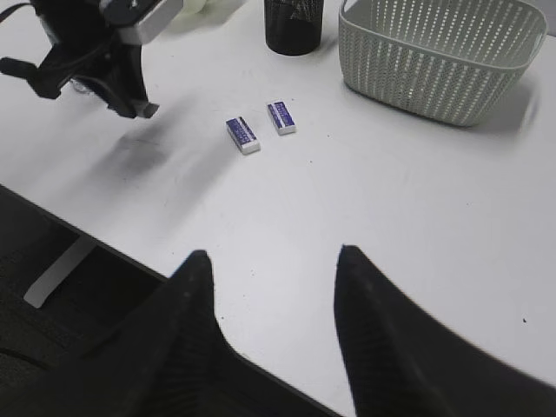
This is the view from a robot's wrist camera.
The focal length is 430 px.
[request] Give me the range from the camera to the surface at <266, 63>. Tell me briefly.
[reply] Close to 559 mm.
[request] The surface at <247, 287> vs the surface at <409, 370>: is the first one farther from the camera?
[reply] yes
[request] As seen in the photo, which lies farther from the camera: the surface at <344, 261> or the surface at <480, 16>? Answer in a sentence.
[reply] The surface at <480, 16> is further away.
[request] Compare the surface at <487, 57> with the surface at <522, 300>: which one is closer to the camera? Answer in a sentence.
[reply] It's the surface at <522, 300>.
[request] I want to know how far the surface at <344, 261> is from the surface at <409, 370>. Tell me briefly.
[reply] 44 mm or so.
